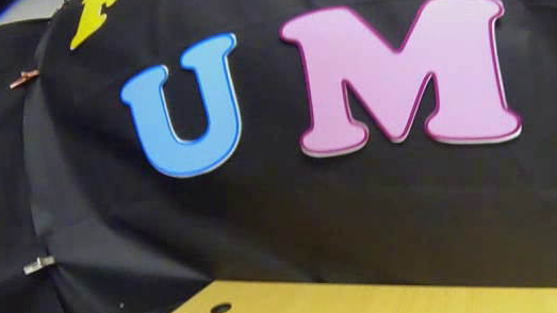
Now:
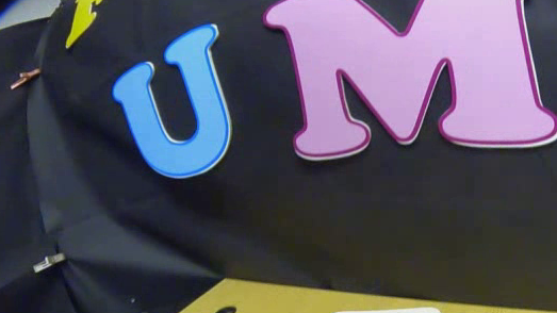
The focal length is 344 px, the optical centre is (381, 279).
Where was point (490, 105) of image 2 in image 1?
[466, 109]
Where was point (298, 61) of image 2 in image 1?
[309, 71]
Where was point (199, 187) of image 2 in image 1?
[199, 187]
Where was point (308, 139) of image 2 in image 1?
[314, 138]
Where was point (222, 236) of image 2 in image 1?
[217, 236]
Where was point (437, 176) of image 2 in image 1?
[423, 168]
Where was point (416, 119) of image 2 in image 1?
[407, 121]
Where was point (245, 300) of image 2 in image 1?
[239, 297]
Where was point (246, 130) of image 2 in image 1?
[254, 131]
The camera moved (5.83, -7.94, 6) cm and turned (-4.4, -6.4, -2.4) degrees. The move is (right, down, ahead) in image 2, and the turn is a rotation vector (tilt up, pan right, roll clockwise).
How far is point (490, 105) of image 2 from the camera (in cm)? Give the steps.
Match in image 1: (466, 109)
Lens distortion: too large to triangulate
Estimated depth ≈ 35.2 cm
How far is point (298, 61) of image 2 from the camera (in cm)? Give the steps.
Match in image 1: (309, 71)
Lens distortion: too large to triangulate
Estimated depth ≈ 36.3 cm
